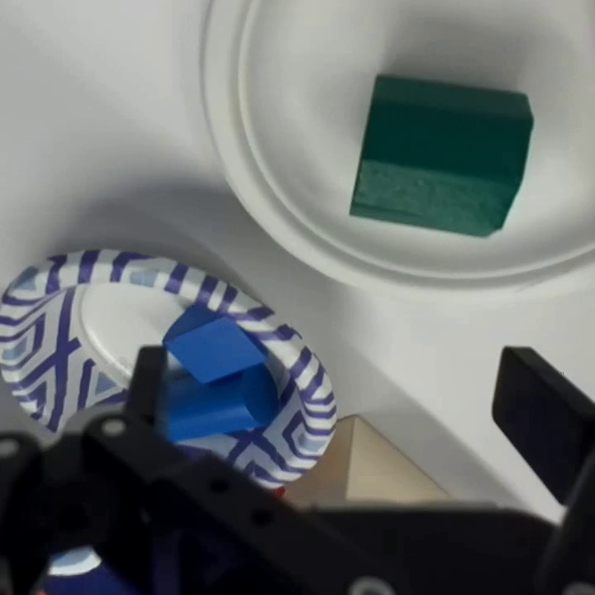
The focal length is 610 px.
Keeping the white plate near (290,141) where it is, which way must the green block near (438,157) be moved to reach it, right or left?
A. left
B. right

A.

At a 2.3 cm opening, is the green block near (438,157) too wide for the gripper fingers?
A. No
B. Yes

B.

